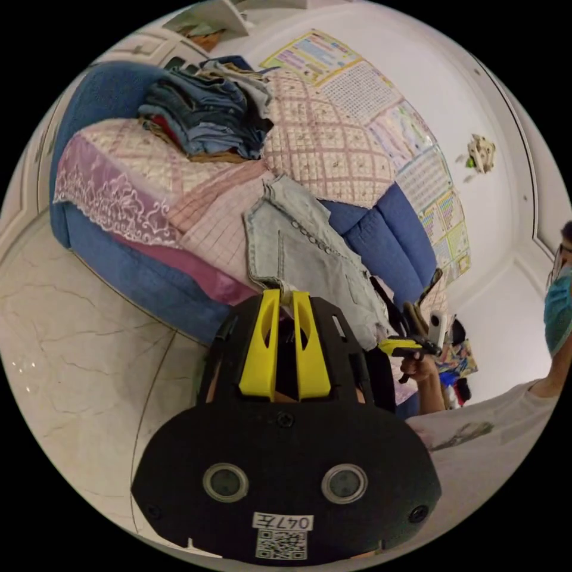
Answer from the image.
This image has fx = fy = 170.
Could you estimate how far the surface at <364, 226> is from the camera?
122.5 cm
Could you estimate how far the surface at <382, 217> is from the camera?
121.8 cm
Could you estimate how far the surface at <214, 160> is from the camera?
53.3 cm
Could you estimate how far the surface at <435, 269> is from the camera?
161.0 cm
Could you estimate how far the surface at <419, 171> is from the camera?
124.7 cm
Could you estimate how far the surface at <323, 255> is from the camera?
67.7 cm
